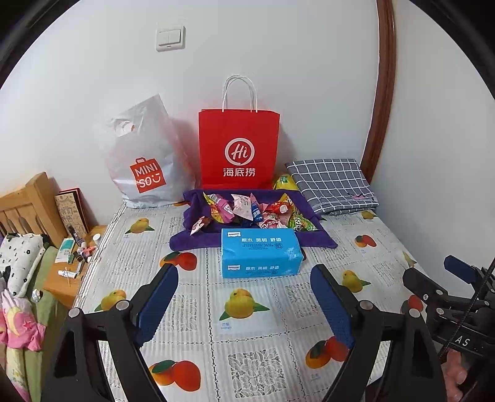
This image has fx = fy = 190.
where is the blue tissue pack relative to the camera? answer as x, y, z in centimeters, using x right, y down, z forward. (3.0, 6.8, 33.9)
